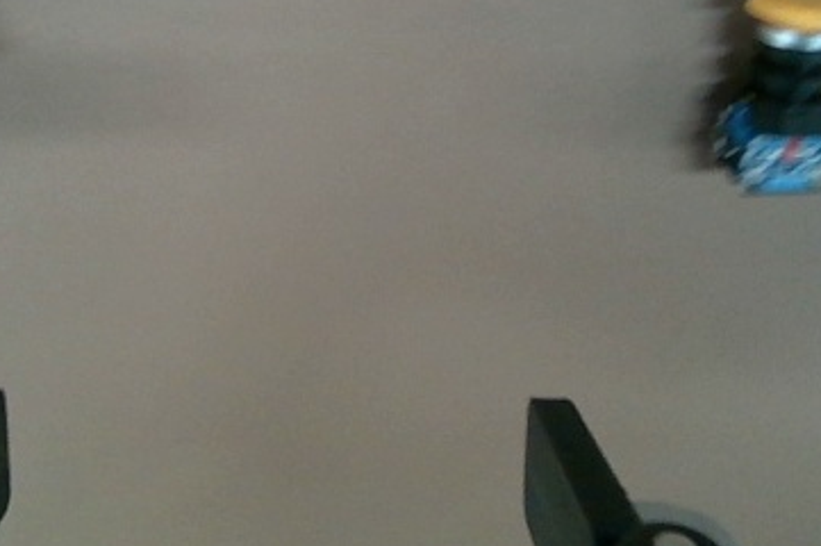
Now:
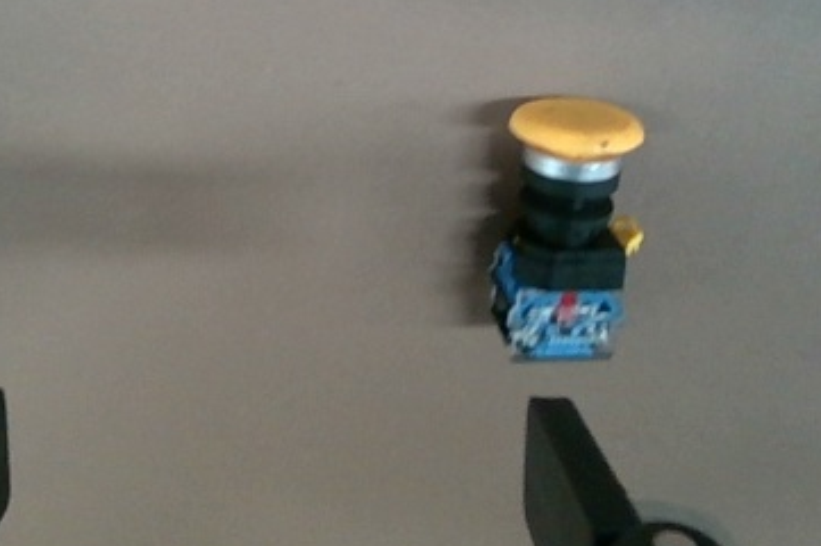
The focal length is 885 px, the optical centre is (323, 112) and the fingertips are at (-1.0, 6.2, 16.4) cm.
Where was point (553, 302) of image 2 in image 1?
[781, 146]
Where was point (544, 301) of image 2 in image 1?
[773, 145]
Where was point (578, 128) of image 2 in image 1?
[808, 7]
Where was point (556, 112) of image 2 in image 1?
out of view
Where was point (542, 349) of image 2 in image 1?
[767, 186]
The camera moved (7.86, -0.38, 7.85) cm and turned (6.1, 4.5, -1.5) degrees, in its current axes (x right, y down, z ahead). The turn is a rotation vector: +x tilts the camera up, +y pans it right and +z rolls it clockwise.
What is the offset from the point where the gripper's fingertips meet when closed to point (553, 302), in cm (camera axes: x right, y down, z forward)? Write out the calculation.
Same point in image 1: (781, 146)
Lens distortion: small
Corrected for the turn = (781, 146) rotated by (-6.1, -4.5, 1.5) degrees = (698, 249)
Shift in x = 698 - 553 = 145 px
Pixels from centre = 698 - 323 = 375 px
Depth = (focal length · move right - pixels from centre · move ahead) / shift = (885 · 7.86 - 375 · 7.85) / 145 = (6956.1 - 2943.75) / 145 = 4012.35 / 145 = 27.7 cm
Right of the camera = (x - centre x) · depth / focal length = (553 - 323) · 27.7 / 885 = 7.2 cm
Down from the camera = (y - centre y) · depth / focal length = (302 - 112) · 27.7 / 885 = 5.9 cm
From the fingertips = (right, down, depth) - fingertips = (7.2, 5.9, 27.7) - (-1.0, 6.2, 16.4) = (8.2, -0.3, 11.3) cm
If I closed now, would that point be between the fingertips? no
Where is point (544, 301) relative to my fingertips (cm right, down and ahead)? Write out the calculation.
Same point in image 1: (773, 145)
Lens distortion: small
Corrected for the turn = (773, 145) rotated by (-6.1, -4.5, 1.5) degrees = (691, 248)
Shift in x = 691 - 544 = 147 px
Pixels from centre = 691 - 323 = 368 px
Depth = (focal length · move right - pixels from centre · move ahead) / shift = (885 · 7.86 - 368 · 7.85) / 147 = (6956.1 - 2888.8) / 147 = 4067.3 / 147 = 27.7 cm
Right of the camera = (x - centre x) · depth / focal length = (544 - 323) · 27.7 / 885 = 6.9 cm
Down from the camera = (y - centre y) · depth / focal length = (301 - 112) · 27.7 / 885 = 5.9 cm
From the fingertips = (right, down, depth) - fingertips = (6.9, 5.9, 27.7) - (-1.0, 6.2, 16.4) = (7.9, -0.3, 11.3) cm
If I closed now, would that point be between the fingertips? no
